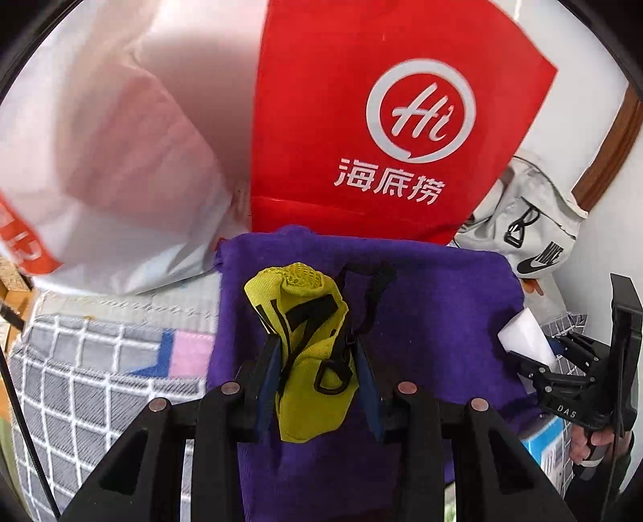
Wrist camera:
Measured from the camera, the closer of the white logo at column 373, row 120 and the purple cloth at column 434, row 313 is the white logo.
The white plastic bag at column 120, row 160 lies at roughly 3.1 in from the camera.
Seen from the camera, the surface at column 159, row 273 lies at a depth of 6.1 in.
